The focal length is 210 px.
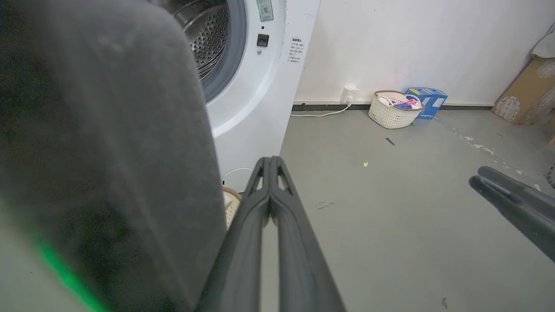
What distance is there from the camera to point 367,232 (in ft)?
2.279

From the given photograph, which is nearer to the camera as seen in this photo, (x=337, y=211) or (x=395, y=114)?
(x=337, y=211)

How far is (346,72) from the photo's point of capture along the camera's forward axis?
1.178 meters

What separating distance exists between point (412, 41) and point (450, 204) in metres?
0.915

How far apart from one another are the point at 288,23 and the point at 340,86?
0.925 m

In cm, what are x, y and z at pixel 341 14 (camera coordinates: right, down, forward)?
(30.6, -62.9, 95.2)

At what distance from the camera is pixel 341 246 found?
0.639 meters

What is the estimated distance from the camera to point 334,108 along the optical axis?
1310 millimetres

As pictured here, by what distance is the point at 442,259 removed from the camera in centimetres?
66.1

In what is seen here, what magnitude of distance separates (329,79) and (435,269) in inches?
37.68

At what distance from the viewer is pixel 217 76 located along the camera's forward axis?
0.433 metres

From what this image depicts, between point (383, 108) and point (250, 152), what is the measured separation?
100.9 centimetres

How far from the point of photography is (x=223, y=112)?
48.3 cm

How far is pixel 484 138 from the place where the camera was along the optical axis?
1.435 metres

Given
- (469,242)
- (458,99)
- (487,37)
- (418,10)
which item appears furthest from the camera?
(458,99)

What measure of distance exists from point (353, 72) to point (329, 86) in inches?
6.17

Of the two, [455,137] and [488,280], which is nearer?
[488,280]

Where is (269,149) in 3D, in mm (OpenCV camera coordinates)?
(-14, -4, 590)

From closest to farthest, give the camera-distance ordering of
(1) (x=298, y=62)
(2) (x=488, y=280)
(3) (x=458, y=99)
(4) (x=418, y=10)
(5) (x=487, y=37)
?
(1) (x=298, y=62) → (2) (x=488, y=280) → (4) (x=418, y=10) → (5) (x=487, y=37) → (3) (x=458, y=99)

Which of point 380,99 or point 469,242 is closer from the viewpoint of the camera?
point 469,242

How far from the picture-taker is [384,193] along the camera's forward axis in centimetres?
85.0

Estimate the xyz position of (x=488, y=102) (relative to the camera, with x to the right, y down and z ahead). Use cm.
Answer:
(203.1, -46.5, 190.0)

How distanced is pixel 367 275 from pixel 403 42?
1214mm
